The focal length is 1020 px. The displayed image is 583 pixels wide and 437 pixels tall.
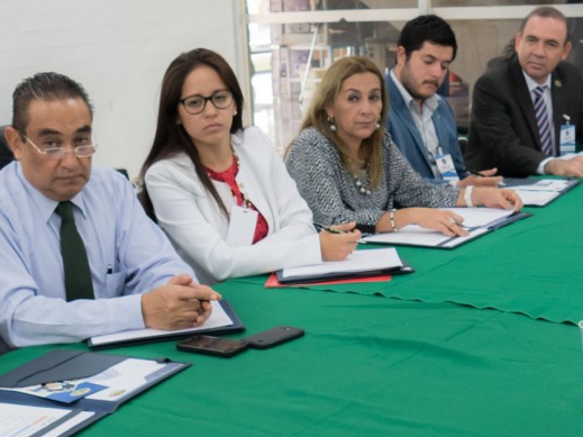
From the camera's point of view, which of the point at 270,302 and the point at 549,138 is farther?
the point at 549,138

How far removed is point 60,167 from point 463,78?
5.29 meters

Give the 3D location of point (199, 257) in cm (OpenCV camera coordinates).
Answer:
(-27, 12, 306)

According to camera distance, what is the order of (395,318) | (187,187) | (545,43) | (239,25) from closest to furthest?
(395,318) < (187,187) < (545,43) < (239,25)

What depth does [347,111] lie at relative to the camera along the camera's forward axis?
3533 millimetres

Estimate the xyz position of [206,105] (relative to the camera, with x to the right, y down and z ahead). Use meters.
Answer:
(-0.25, -0.34, 3.13)

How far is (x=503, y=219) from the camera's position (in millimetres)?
3491

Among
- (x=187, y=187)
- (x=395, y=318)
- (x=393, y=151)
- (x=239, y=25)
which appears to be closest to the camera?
(x=395, y=318)

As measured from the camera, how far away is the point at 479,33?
24.0ft

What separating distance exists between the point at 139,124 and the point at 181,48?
677 millimetres

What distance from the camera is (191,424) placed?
6.05 feet

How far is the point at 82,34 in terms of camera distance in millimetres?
7084

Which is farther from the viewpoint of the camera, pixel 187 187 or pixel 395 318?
pixel 187 187

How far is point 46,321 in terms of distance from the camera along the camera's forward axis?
243 cm

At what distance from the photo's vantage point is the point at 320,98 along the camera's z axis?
3.56 m

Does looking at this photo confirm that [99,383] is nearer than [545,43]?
Yes

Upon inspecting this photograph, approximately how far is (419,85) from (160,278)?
6.07ft

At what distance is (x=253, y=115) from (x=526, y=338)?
6278mm

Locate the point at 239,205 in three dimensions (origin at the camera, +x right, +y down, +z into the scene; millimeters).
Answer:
(-162, -41, 3288)

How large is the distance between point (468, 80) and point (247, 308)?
526 cm

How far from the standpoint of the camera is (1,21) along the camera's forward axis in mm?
6579

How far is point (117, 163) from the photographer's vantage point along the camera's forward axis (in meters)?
7.41

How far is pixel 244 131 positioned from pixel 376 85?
19.4 inches
